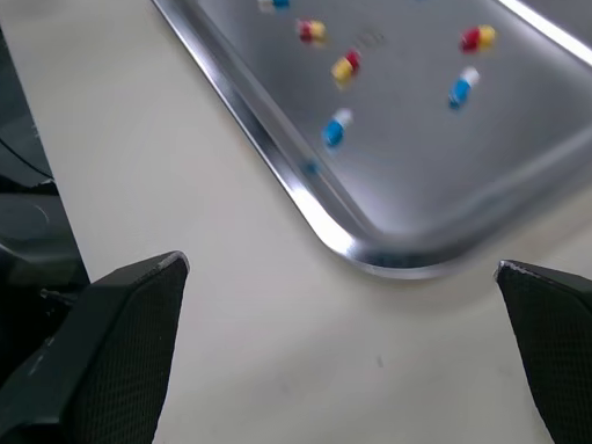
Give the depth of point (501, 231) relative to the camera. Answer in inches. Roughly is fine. About 7 in
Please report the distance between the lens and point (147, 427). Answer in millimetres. About 75 mm
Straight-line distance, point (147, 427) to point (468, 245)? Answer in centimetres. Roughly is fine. About 14 cm
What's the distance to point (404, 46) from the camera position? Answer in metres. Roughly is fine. About 0.27 m
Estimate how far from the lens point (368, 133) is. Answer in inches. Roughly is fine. About 10 in
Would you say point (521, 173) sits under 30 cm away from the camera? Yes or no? Yes
